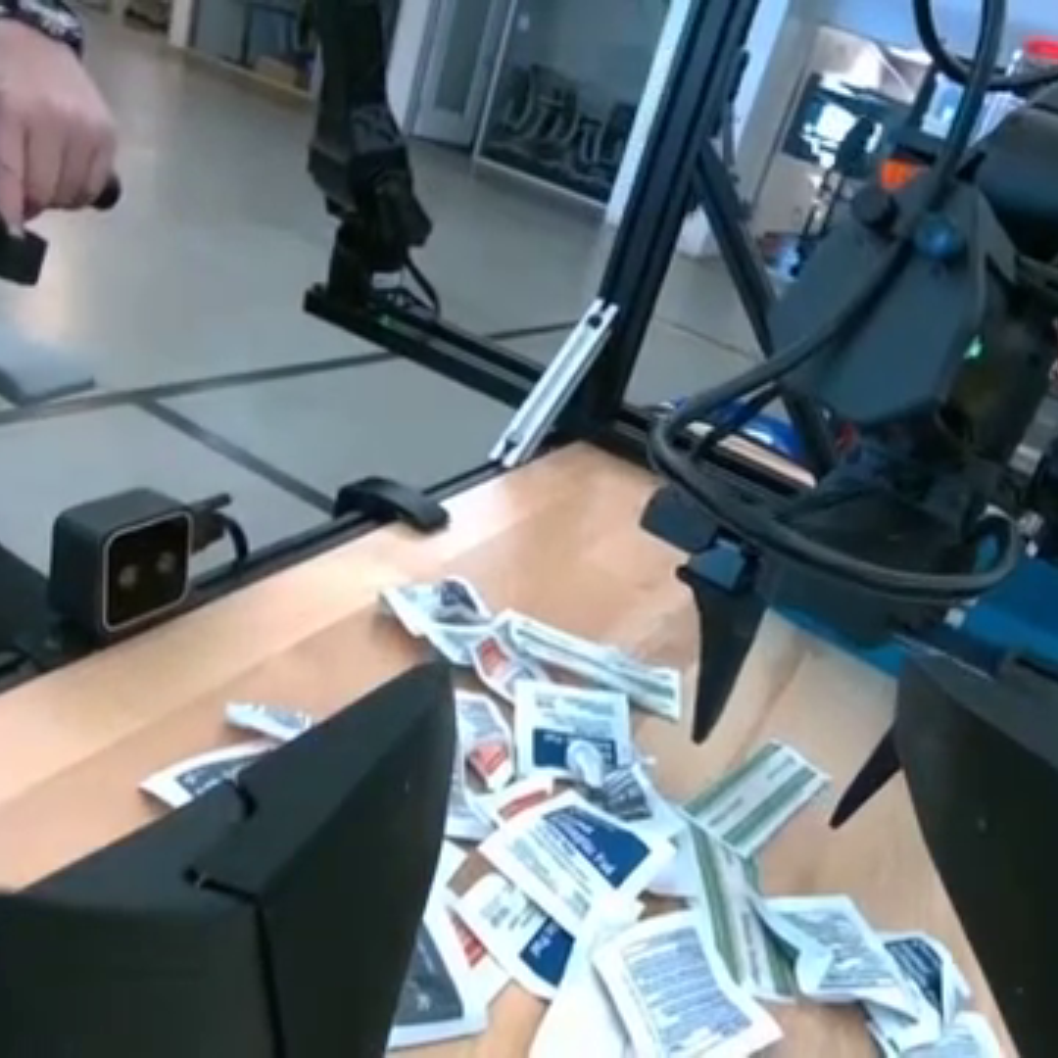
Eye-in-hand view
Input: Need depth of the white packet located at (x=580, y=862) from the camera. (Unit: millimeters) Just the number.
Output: 335
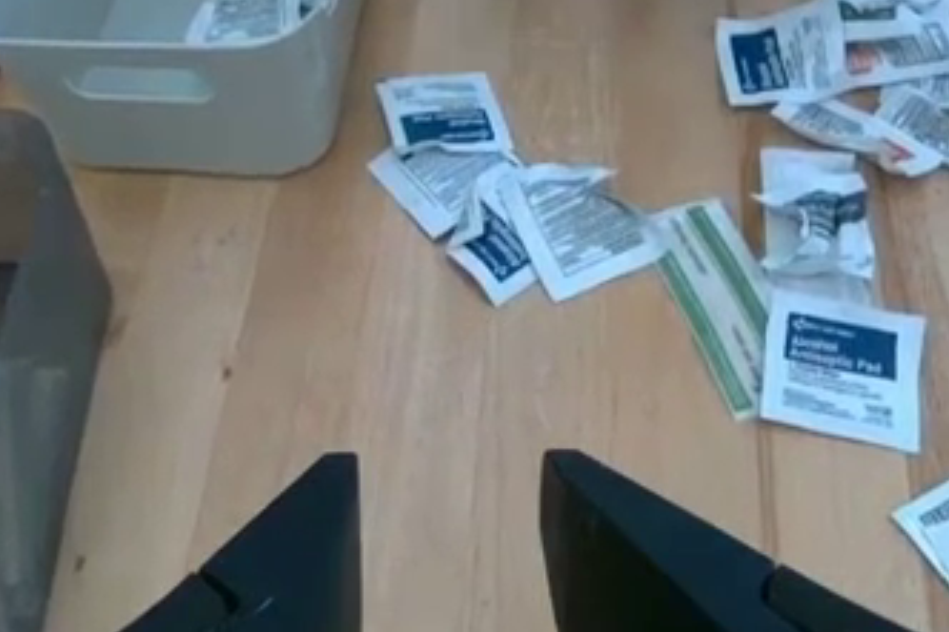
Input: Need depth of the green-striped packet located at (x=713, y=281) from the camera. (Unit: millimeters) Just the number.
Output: 340
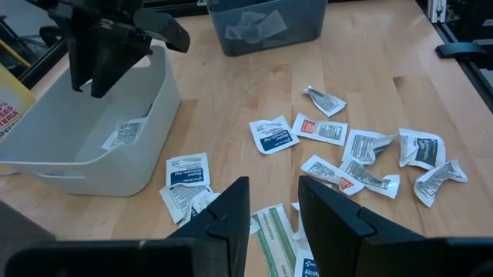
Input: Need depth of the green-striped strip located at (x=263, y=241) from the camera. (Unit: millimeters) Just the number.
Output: 234
